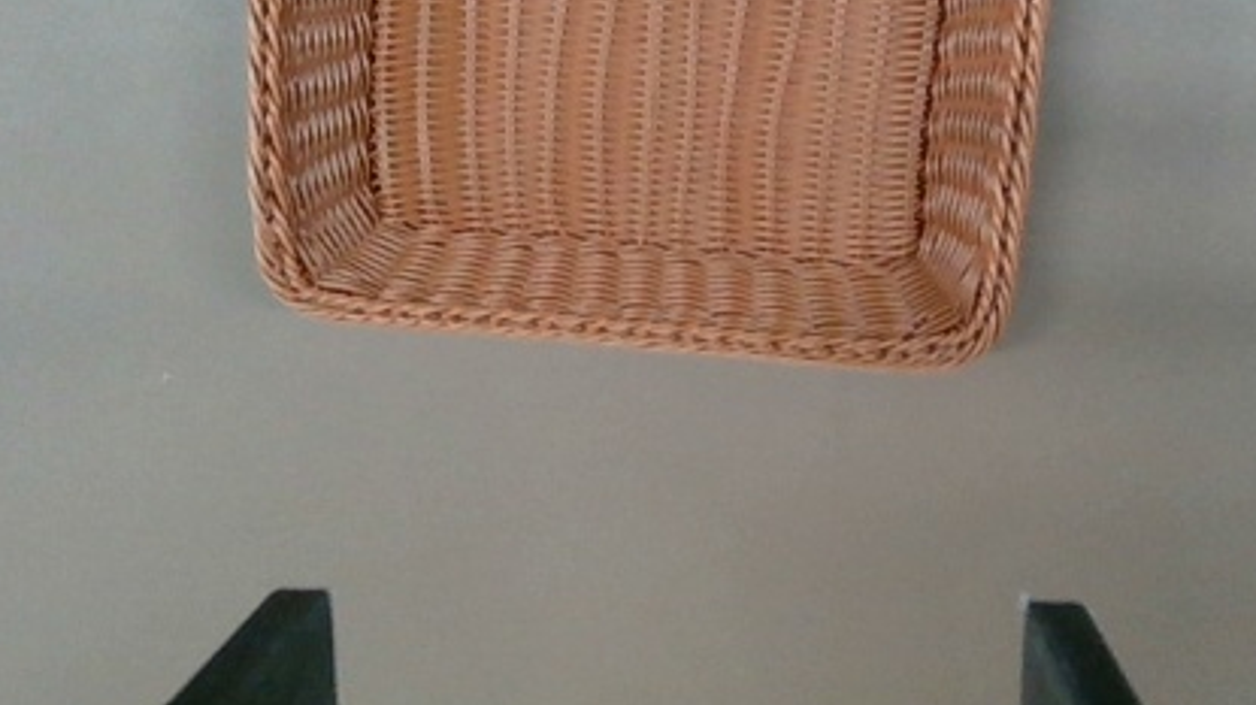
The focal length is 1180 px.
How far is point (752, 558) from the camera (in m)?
0.609
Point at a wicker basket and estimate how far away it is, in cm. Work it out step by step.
Location: (634, 65)
Opposite edges: (253, 30), (1034, 98)
Apparent size = sqrt((1034 - 253)**2 + (98 - 30)**2) = 784 px
Physical size ~ 34.0 cm
Depth = focal length * physical size / apparent size = 1180 * 34.0 / 784 = 51.2 cm
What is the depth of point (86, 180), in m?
0.577
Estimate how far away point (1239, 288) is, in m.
0.585
